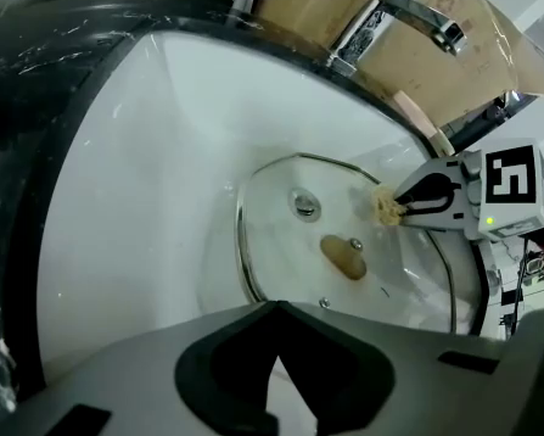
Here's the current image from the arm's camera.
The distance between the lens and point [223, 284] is 0.141 metres.
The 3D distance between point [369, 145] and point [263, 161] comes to 0.190 metres.
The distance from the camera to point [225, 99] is 0.179 metres.
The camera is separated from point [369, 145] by 0.286 metres.
